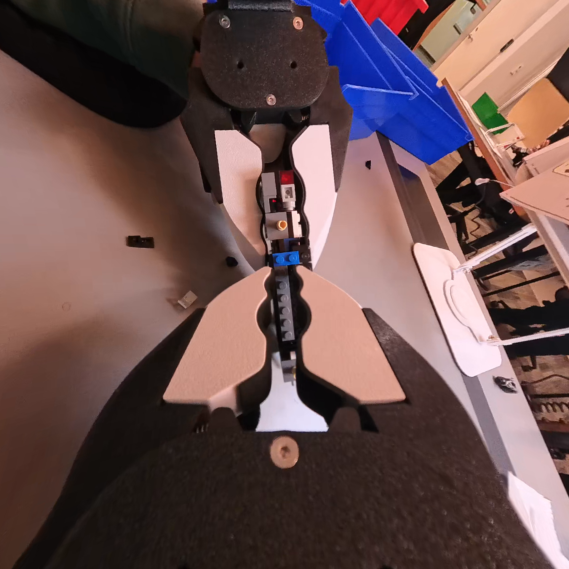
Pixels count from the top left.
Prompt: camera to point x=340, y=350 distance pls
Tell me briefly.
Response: Looks like 7.8 cm.

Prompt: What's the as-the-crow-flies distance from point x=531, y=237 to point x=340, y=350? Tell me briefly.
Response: About 370.3 cm, straight-line.

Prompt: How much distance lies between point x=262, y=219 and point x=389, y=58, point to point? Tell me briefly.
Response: About 49.5 cm apart.

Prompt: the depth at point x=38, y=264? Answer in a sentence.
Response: Its depth is about 14.8 cm.

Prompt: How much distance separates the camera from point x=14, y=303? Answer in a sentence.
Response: I'd estimate 13.6 cm.

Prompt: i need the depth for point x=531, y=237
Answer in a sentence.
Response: It's 259.3 cm away.

